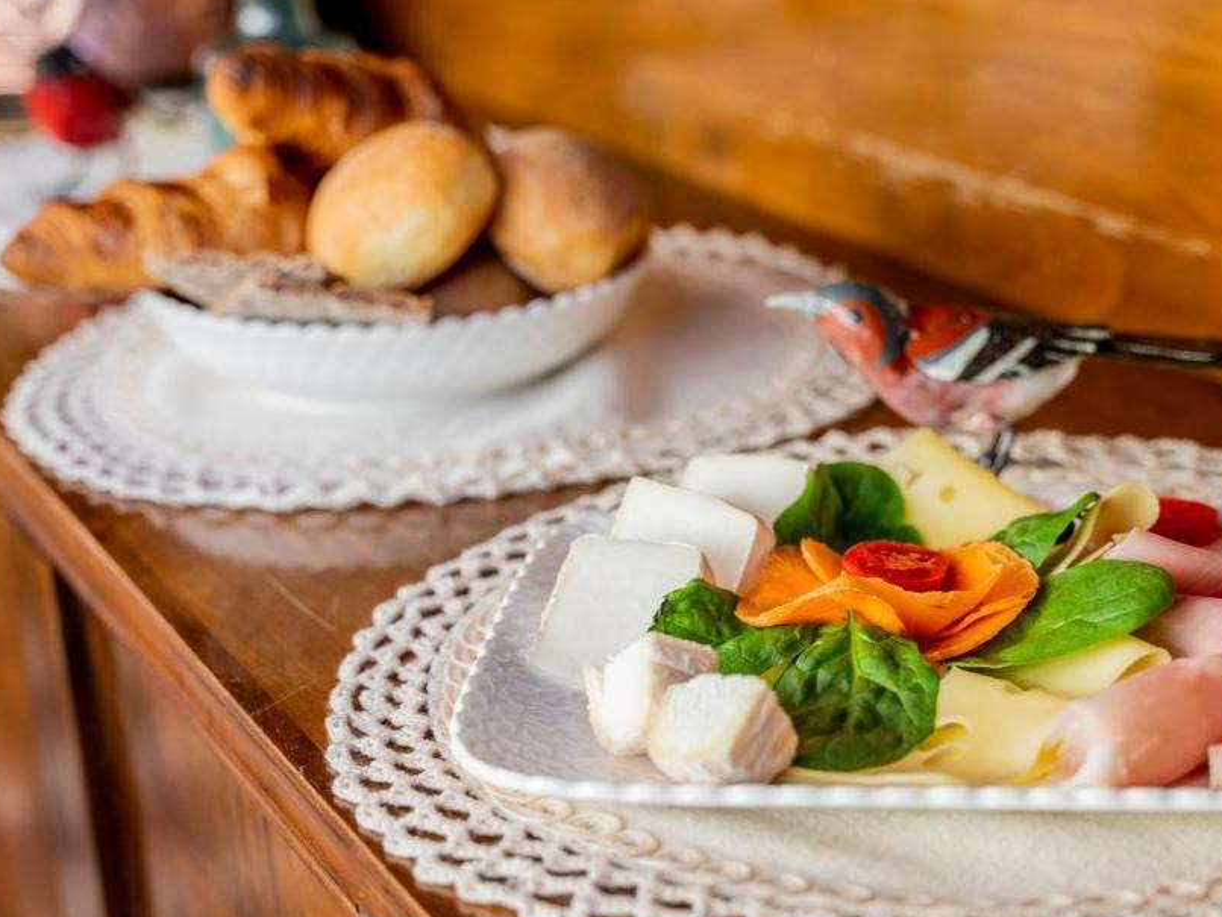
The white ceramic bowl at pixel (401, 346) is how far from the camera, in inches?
41.1 inches
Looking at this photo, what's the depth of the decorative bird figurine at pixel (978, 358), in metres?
0.900 metres
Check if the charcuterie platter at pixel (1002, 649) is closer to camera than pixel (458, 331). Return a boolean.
True
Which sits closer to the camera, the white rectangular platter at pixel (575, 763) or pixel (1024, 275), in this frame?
The white rectangular platter at pixel (575, 763)
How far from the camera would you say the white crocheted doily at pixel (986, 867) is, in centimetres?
75.5 centimetres
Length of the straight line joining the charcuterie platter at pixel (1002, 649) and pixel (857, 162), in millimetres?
596 millimetres
